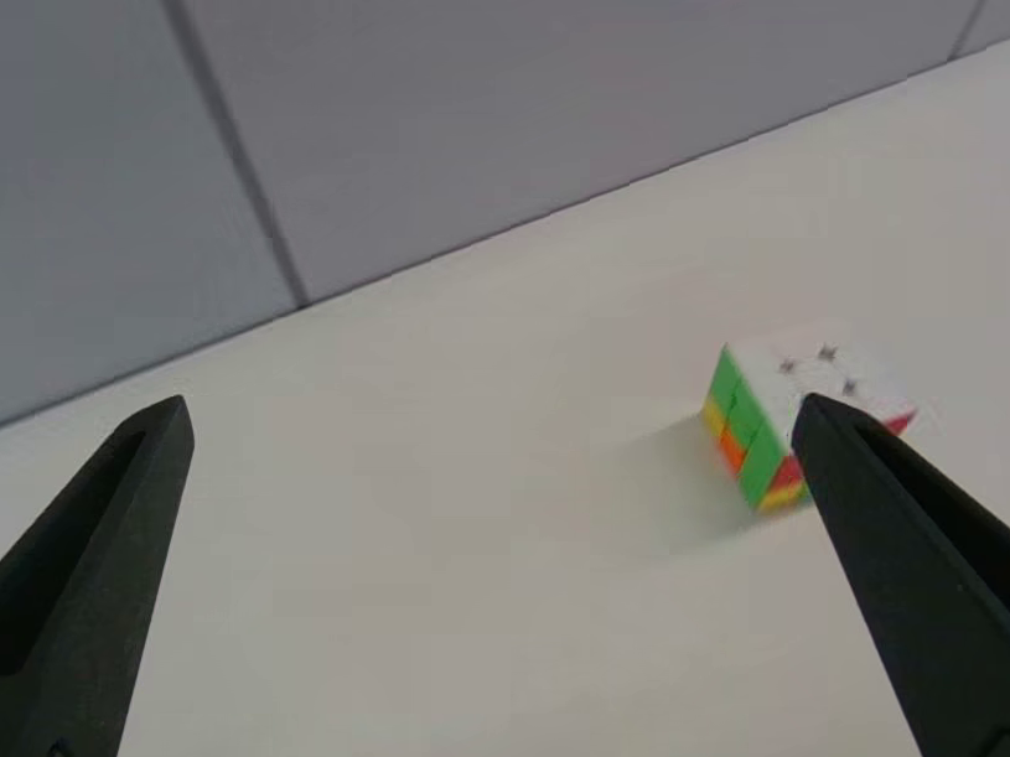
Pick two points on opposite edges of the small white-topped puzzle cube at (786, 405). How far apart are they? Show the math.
Real span: about 7.0 cm
Opposite edges: (721, 449), (867, 353)
Span in the image = sqrt((867 - 721)^2 + (449 - 353)^2) = 175 px
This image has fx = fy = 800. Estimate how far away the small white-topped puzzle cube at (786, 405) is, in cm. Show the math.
Depth = focal length * real span / span in the image = 800 * 7.0 / 175 = 32.0 cm
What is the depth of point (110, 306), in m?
0.39
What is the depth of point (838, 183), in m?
0.44
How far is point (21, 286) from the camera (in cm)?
36.0
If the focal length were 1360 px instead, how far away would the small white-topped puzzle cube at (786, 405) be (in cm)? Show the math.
Depth = focal length * real span / span in the image = 1360 * 7.0 / 175 = 54.4 cm
